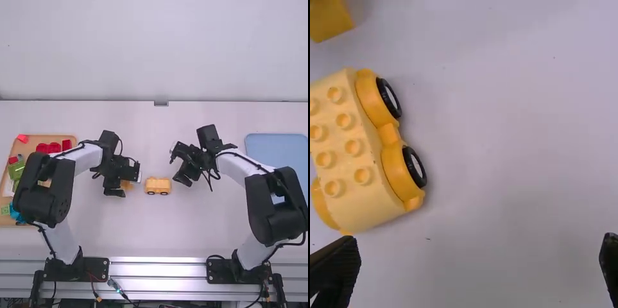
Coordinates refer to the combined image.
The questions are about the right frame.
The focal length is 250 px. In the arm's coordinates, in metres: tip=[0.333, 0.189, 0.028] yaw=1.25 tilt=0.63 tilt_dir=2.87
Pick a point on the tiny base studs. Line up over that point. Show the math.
Tiny base studs: at (353, 148)
Where the gripper would land: (483, 230)
Gap right in the image ≈ -0.066 m
Gap up in the image ≈ 0.046 m
Image right, in the arm's axes = (cos(yaw), sin(yaw)) = (cos(1.25), sin(1.25)) = (0.315, 0.949)
Image up, in the arm's axes = (-sin(yaw), cos(yaw)) = (-0.949, 0.315)
Move = gap right * image right + gap up * image up = -0.066 * (0.315, 0.949) + 0.046 * (-0.949, 0.315) = (-0.064, -0.048) m
Goal = tip + move = (0.333, 0.189) + (-0.064, -0.048) = (0.269, 0.141) m
Length of the move = sqrt((-0.064)^2 + (-0.048)^2) = 0.080 m
Lined up already (within 0.02 m)? 0.080 >= 0.02, so no
